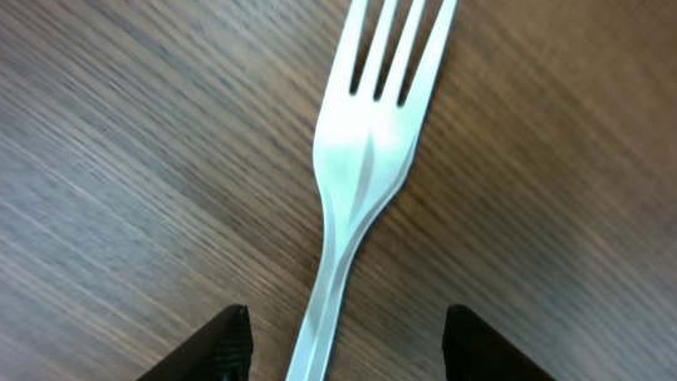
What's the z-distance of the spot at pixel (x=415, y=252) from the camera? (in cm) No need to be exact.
Approximately 12cm.

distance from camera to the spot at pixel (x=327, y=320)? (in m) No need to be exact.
Approximately 0.12m.

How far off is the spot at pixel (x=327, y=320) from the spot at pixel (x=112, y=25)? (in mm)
Approximately 99mm.

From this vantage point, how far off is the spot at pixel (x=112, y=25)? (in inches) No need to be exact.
Approximately 4in.

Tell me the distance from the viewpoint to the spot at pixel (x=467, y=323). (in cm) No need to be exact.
Approximately 8cm.

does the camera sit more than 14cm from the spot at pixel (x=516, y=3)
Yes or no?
No.

